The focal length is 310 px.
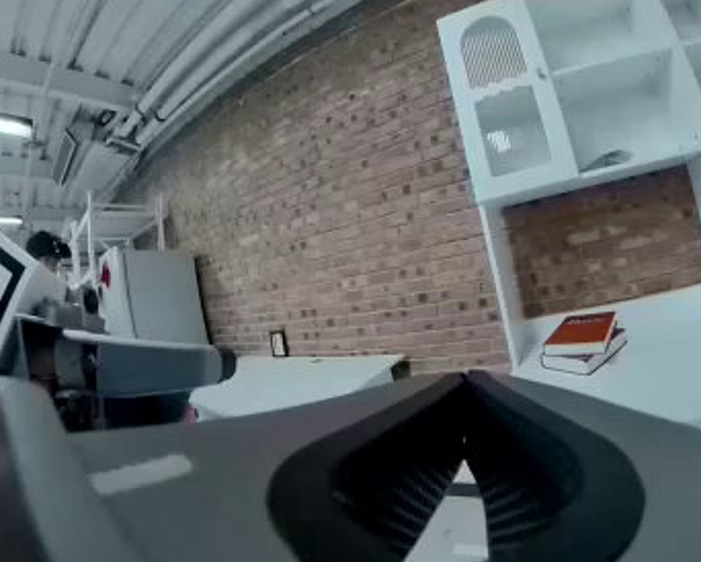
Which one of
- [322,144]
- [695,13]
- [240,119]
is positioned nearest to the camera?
[695,13]

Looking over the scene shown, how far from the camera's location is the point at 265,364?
1.805 m

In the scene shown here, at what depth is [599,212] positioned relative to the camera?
0.816 meters

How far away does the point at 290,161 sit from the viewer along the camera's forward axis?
1.697 m

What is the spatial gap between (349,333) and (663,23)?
1.763m

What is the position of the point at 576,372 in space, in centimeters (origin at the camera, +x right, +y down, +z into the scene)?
(54.1, 26.1, 63.8)

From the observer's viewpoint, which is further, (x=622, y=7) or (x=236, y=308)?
(x=236, y=308)

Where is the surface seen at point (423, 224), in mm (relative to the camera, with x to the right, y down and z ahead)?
(295, -233, 1258)

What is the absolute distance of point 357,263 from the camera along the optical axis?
1.492 m

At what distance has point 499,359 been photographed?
45.18 inches

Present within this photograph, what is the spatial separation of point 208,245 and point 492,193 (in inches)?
82.42

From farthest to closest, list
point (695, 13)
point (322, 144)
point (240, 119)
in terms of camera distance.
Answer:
point (240, 119), point (322, 144), point (695, 13)

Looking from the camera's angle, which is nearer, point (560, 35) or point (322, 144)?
point (560, 35)

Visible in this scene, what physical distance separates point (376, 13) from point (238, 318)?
1.990 meters

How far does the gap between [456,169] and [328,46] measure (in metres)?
1.071

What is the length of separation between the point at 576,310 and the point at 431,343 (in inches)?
24.49

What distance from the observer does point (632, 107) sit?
62.1 centimetres

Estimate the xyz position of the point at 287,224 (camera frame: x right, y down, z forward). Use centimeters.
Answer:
(-34.8, -29.8, 175.1)

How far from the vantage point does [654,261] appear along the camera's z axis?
0.720 metres

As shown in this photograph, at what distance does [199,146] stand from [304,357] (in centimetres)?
176.6

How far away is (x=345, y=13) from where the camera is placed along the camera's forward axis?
4.525 feet

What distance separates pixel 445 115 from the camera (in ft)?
3.669

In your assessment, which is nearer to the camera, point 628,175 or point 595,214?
point 628,175
